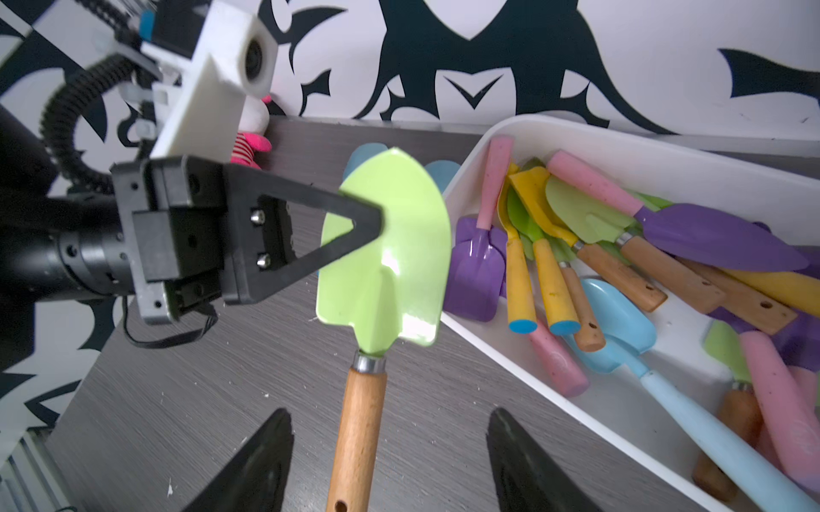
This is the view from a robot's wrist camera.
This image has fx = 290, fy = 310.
lateral and vertical gripper move to the shovel at (x=386, y=257) ... 0.2 inches to the left / 0.7 inches up
lateral gap from the fingertips to the storage box at (x=643, y=159) ... 9.9 inches to the right
approach-axis distance from the jaw tips to the storage box at (x=643, y=159) ... 9.6 inches
camera-to-shovel at (x=386, y=257) distance ... 6.2 inches
Vertical direction from the gripper's centerline to the storage box at (x=643, y=159) in wrist view ... Up
